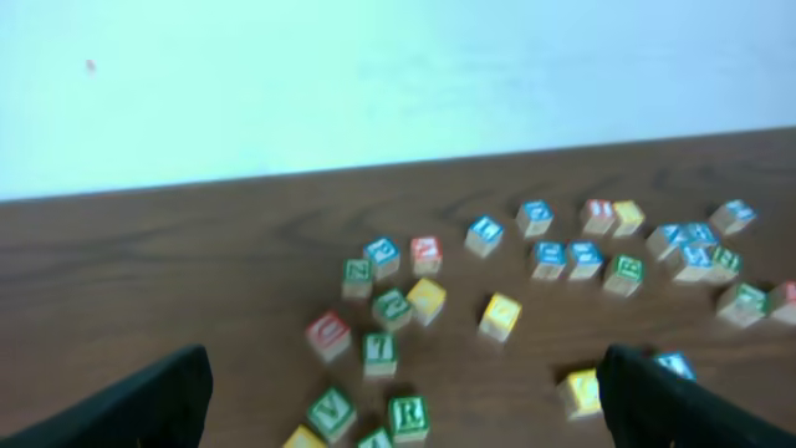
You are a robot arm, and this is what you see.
- Looking down the gripper's axis, how far ahead of the tips is the yellow-faced cube at (427,294)?
- Approximately 268 mm
- how far in front of the tool tip is the yellow-edged cube at (578,390), along the approach
- Approximately 186 mm
- Suppose you drive the end effector forward by 200 mm. Would you still come up short of the yellow block at (504,309)?
- Yep
- how much do we shift the wrist sideways to center the fingers on the yellow-faced cube at (427,294)
- 27 mm right
- Give me the side offset to the red-lettered cube at (327,331), measured from the fingertips.
- 69 mm left
